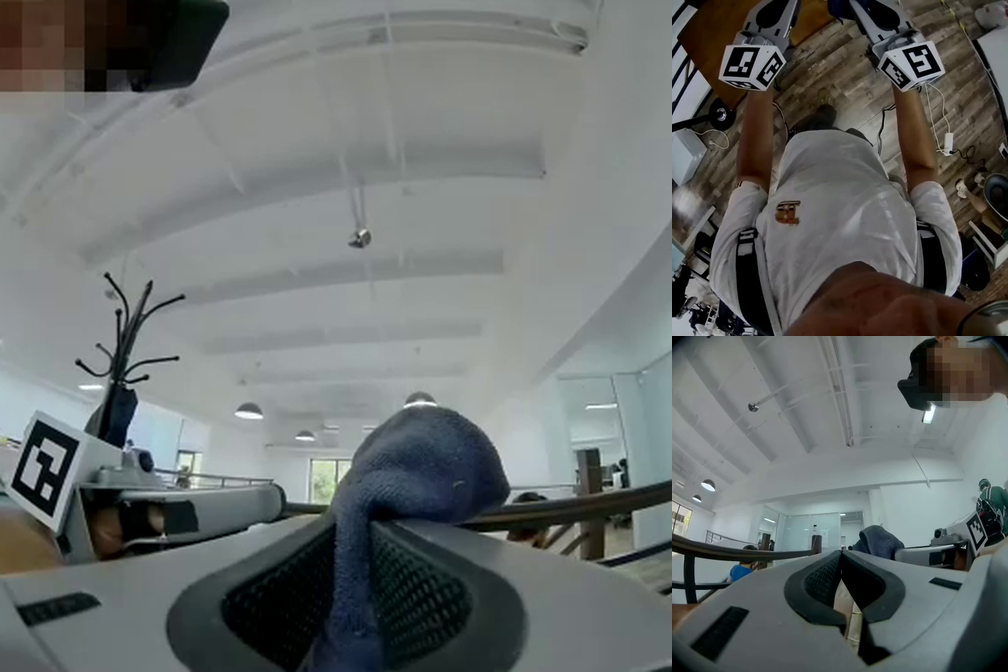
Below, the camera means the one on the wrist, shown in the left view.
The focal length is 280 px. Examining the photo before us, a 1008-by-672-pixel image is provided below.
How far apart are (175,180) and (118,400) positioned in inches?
133.88

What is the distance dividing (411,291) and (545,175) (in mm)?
2754

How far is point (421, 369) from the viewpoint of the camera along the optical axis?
7065 mm

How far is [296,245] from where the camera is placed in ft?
13.91

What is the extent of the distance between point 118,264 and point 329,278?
371.9cm

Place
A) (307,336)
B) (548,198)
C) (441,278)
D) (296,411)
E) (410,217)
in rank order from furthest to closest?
1. (296,411)
2. (307,336)
3. (441,278)
4. (410,217)
5. (548,198)

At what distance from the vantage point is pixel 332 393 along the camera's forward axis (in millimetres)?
7850

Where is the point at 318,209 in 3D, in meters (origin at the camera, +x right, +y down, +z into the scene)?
(-0.244, -1.714, 3.705)

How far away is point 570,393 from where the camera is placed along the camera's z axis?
380.5 cm

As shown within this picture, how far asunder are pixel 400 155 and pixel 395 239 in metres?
1.37

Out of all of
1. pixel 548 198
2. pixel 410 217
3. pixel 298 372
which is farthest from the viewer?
pixel 298 372

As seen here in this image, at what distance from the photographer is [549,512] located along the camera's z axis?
25.81 inches

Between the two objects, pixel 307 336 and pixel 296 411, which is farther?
pixel 296 411

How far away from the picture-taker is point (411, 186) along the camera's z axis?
3133mm

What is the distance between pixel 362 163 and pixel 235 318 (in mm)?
3963

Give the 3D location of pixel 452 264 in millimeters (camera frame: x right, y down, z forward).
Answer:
(1874, -1220, 4317)

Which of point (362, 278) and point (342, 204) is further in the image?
point (362, 278)

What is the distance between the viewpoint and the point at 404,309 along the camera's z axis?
530.4cm

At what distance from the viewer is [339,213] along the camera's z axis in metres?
3.73

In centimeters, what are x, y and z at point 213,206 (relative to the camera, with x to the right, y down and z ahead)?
(-164.9, -178.8, 356.2)

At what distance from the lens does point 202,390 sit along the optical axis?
276.53 inches

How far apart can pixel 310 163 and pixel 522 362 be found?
401.6cm

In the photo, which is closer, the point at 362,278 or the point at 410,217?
the point at 410,217
